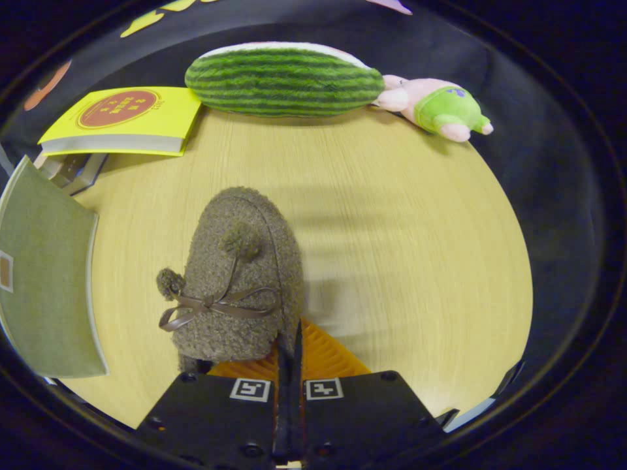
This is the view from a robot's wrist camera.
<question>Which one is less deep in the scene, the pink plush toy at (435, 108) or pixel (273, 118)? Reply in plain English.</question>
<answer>The pink plush toy at (435, 108) is closest.</answer>
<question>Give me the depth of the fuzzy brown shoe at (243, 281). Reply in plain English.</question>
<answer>It's roughly 4.2 inches from the lens.</answer>
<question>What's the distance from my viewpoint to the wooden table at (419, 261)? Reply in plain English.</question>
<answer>Estimated at 8.0 inches.</answer>
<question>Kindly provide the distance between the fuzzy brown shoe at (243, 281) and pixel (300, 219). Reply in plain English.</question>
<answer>Roughly 4.2 inches in a straight line.</answer>
